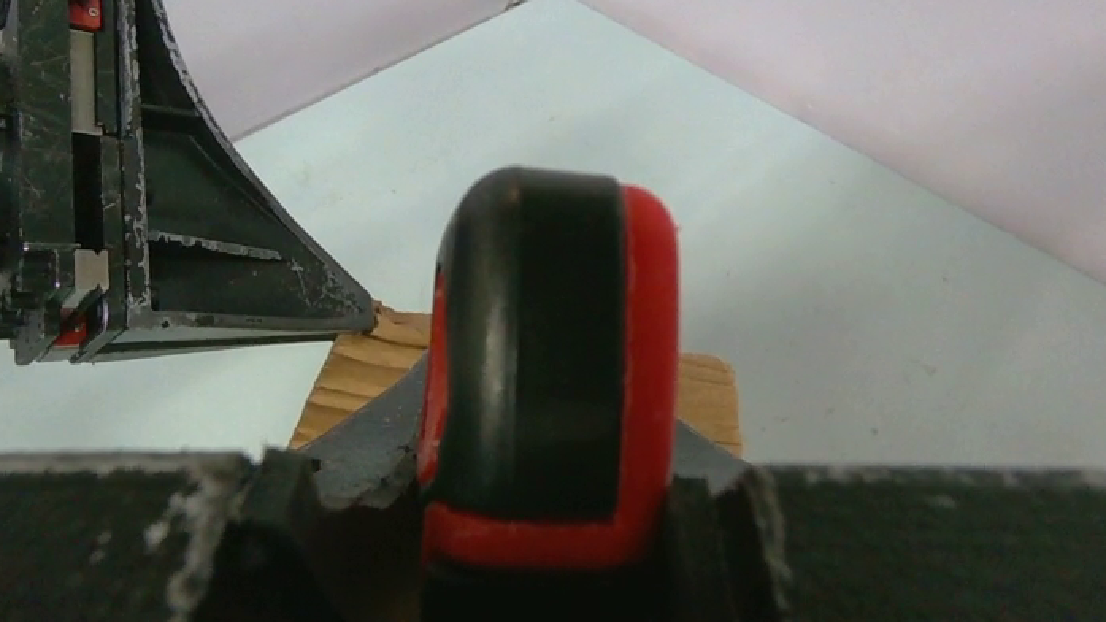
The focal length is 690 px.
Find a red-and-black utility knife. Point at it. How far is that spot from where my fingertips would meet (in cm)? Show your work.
Where the fingertips would meet: at (513, 343), depth ~ 14.9 cm
Red-and-black utility knife: at (546, 430), depth ~ 6.4 cm
Forward = object depth - fingertip depth = 6.4 - 14.9 = -8.5 cm
Right of the fingertips ~ 0.4 cm
Down from the fingertips ~ -0.2 cm
Straight-line distance = sqrt(forward**2 + right**2 + down**2) = sqrt((-8.5)**2 + 0.4**2 + (-0.2)**2) = 8.5 cm
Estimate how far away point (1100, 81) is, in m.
0.47
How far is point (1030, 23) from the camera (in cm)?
48.4
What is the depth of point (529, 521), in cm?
6.2
